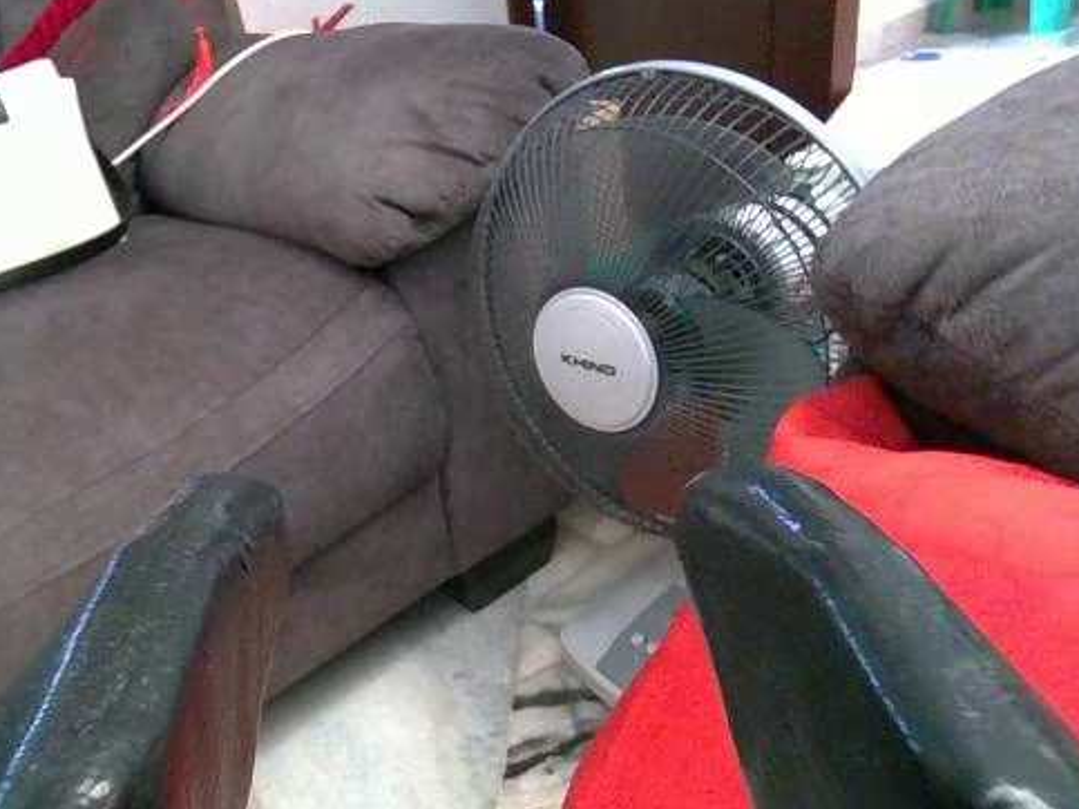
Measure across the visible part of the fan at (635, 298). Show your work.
True span ~ 28.7 cm
Opposite edges: (516, 409), (820, 128)
Span in pixels = sqrt((820 - 516)**2 + (409 - 128)**2) = 414 px
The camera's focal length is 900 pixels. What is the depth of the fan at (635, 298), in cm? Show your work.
Depth = focal length * true span / span in pixels = 900 * 28.7 / 414 = 62.4 cm
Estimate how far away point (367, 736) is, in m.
0.869
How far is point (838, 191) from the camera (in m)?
0.505
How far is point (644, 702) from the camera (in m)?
0.392
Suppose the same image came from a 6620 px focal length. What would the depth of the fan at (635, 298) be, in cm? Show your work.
Depth = focal length * true span / span in pixels = 6620 * 28.7 / 414 = 458.9 cm
